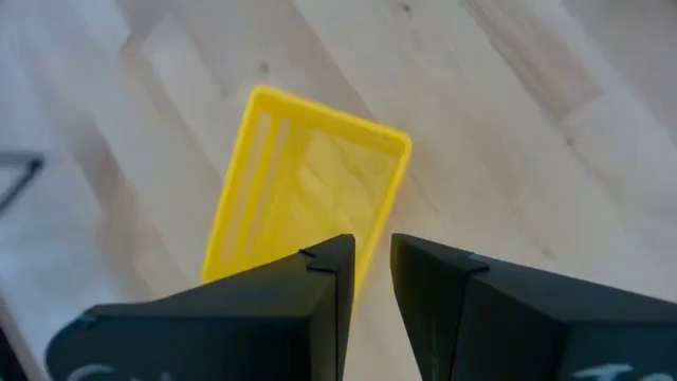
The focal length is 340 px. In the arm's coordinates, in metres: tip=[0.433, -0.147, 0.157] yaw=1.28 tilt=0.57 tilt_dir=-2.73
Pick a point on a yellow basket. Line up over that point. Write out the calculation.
Yellow basket: at (321, 160)
Going straight down, the gripper lands at: (372, 253)
Offset right in the picture ≈ -0.089 m
Offset up in the picture ≈ 0.059 m
Picture right, in the arm's axes = (cos(yaw), sin(yaw)) = (cos(1.28), sin(1.28)) = (0.287, 0.958)
Picture up, in the arm's axes = (-sin(yaw), cos(yaw)) = (-0.958, 0.287)
Move = offset right * picture right + offset up * picture up = -0.089 * (0.287, 0.958) + 0.059 * (-0.958, 0.287) = (-0.082, -0.068) m
Goal = tip + move = (0.433, -0.147) + (-0.082, -0.068) = (0.351, -0.215) m
Distance to move = sqrt((-0.082)^2 + (-0.068)^2) = 0.107 m
Lined up before the move (within 0.02 m)? 0.107 >= 0.02, so no
